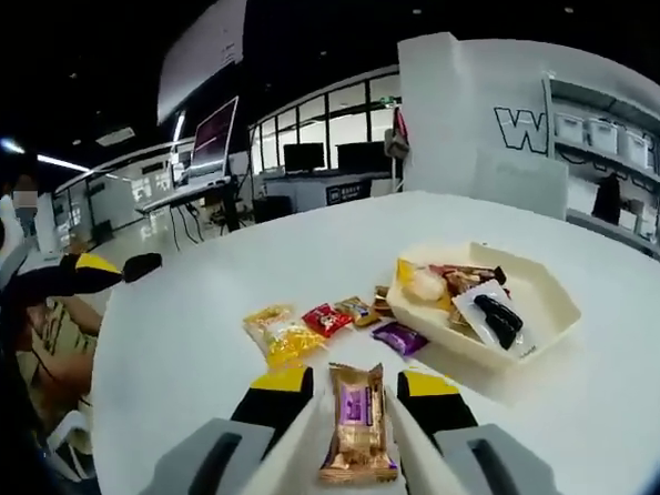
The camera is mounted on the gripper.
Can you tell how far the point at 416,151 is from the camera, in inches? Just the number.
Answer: 91.7
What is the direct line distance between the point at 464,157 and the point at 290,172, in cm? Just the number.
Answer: 198.4
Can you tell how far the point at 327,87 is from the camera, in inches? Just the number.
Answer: 139.5
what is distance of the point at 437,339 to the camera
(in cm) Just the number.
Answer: 15.3
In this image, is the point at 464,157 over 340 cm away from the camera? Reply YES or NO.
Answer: NO
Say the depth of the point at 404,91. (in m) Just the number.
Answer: 2.199
